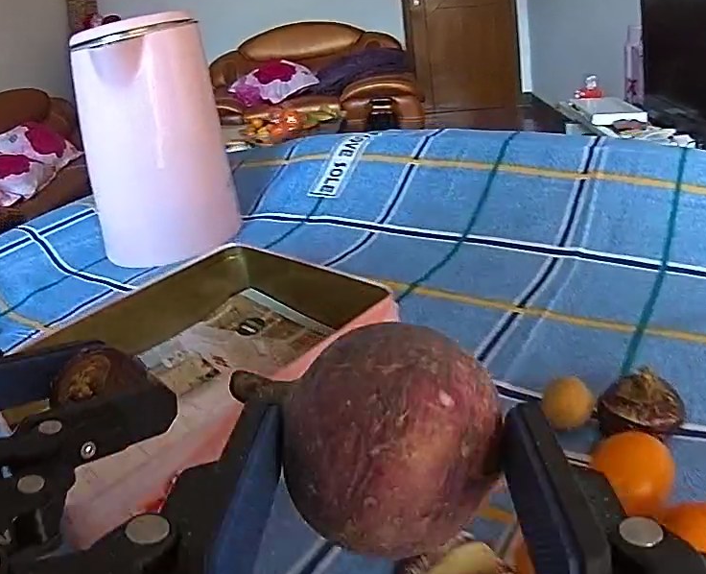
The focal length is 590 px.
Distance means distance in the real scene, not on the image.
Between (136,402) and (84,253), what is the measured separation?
430 millimetres

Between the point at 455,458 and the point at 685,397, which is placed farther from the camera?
the point at 685,397

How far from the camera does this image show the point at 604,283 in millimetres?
371

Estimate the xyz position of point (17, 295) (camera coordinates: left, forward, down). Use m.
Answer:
(0.309, 0.481, 0.010)

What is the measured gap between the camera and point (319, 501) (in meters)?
0.10

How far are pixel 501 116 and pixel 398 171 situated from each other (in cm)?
398.2

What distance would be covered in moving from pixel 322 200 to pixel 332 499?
46.5cm

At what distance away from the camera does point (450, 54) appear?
422.4cm

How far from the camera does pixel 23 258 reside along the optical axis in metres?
0.52

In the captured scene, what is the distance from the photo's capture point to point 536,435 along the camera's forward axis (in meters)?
0.10

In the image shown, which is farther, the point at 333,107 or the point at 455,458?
the point at 333,107

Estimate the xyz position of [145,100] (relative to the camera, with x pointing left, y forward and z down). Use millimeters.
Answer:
(175, 453, -153)

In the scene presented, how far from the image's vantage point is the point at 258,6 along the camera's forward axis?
397.2cm

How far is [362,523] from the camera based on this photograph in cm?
10.0

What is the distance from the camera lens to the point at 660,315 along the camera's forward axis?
0.33 m

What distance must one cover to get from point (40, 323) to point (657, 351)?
0.44 metres

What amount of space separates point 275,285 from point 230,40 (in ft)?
13.82

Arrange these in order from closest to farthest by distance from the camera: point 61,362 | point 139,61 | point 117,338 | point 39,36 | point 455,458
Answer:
point 455,458, point 61,362, point 117,338, point 139,61, point 39,36

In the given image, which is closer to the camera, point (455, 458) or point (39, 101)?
point (455, 458)

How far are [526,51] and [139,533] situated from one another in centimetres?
472.0

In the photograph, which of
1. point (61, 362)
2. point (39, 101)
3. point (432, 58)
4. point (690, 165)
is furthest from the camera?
point (432, 58)

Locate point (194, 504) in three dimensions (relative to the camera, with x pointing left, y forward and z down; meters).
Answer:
(0.024, 0.081, 0.032)

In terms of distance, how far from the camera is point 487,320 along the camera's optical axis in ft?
1.17
